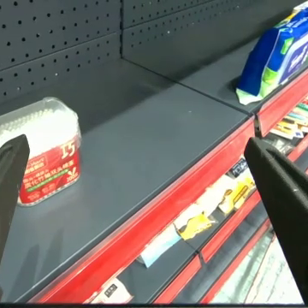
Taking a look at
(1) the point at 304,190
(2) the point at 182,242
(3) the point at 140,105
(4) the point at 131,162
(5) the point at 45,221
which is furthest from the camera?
(2) the point at 182,242

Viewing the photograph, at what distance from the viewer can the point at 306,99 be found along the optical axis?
4.362 feet

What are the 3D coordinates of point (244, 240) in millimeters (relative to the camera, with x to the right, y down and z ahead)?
(367, 360, 1215)

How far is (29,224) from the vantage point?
29.1 centimetres

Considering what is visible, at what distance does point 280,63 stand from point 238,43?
281mm

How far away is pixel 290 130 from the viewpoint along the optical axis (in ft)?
3.635

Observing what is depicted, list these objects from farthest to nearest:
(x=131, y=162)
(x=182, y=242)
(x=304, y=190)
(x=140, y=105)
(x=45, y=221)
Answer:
(x=182, y=242) > (x=140, y=105) > (x=131, y=162) > (x=45, y=221) > (x=304, y=190)

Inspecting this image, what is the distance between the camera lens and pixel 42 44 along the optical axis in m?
0.466

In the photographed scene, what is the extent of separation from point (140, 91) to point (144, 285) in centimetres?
46.0

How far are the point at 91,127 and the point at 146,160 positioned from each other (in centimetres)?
10.8

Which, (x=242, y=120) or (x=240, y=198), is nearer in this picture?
(x=242, y=120)

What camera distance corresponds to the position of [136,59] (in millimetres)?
611

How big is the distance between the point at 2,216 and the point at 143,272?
0.659 metres

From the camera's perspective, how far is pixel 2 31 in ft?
1.341

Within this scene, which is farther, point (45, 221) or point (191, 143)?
point (191, 143)

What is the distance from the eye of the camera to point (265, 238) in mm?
1349

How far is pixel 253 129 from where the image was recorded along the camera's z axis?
0.464 m

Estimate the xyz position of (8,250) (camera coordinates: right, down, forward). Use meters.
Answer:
(-0.150, 0.099, 0.270)

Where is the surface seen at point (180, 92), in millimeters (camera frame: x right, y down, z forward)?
(45, -108, 507)

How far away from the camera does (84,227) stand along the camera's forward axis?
0.970ft

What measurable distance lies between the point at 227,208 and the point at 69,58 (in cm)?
59.5

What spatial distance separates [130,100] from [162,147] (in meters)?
0.132

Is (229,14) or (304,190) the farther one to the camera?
(229,14)
